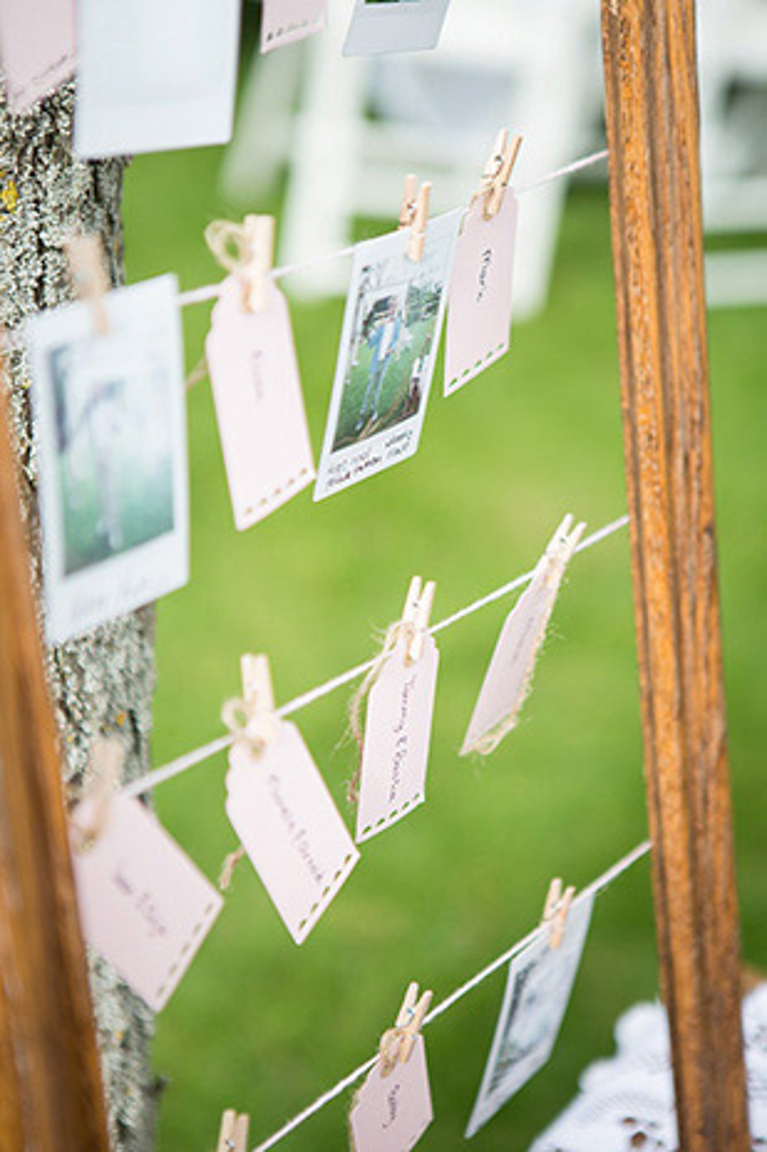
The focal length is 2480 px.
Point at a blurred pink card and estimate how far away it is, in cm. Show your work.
Location: (259, 403)
Endpoints: (237, 279), (269, 512)
Size in pixels = sqrt((269 - 237)**2 + (512 - 279)**2) = 235 px
Real size ~ 6.8 cm
Distance from the camera = focal length * real size / size in pixels = 2480 * 6.8 / 235 = 71.8 cm
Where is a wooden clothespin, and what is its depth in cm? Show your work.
Location: (98, 793)
Endpoints: (80, 852), (112, 741)
Size in pixels = sqrt((112 - 80)**2 + (852 - 741)**2) = 116 px
Real size ~ 3.2 cm
Distance from the camera = focal length * real size / size in pixels = 2480 * 3.2 / 116 = 68.4 cm
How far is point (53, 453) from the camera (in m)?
0.654
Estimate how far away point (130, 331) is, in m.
0.658
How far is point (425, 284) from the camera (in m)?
0.776
